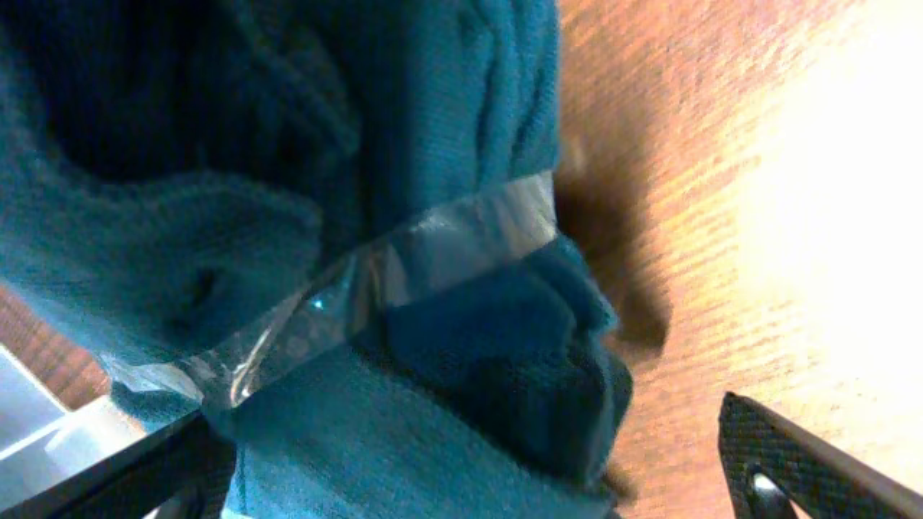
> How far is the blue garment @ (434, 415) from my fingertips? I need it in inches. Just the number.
0.4
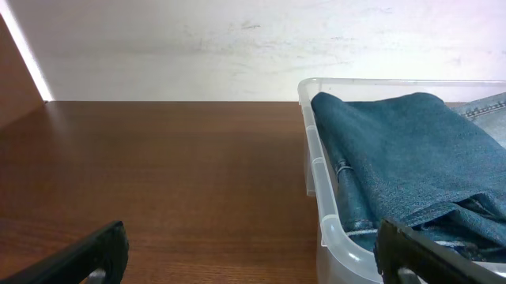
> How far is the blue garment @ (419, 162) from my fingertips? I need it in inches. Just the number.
7.6
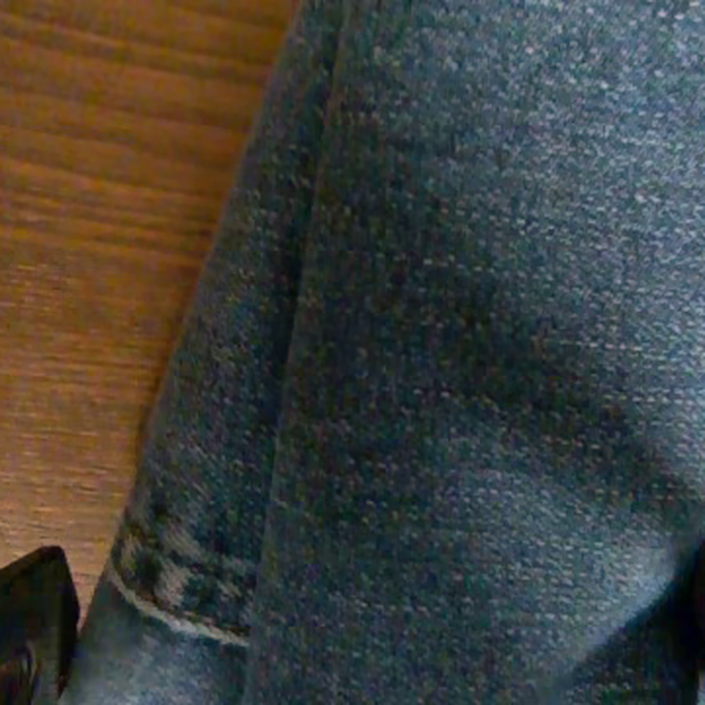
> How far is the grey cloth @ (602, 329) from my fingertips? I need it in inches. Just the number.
1.9
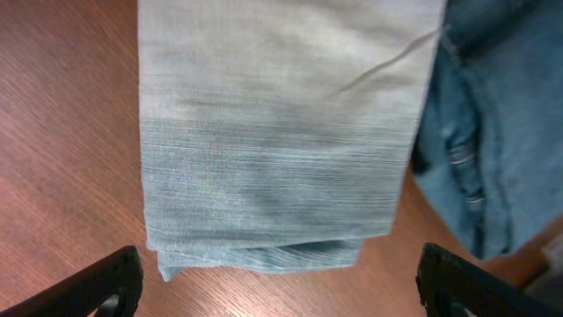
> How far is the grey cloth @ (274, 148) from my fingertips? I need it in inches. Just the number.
3.1
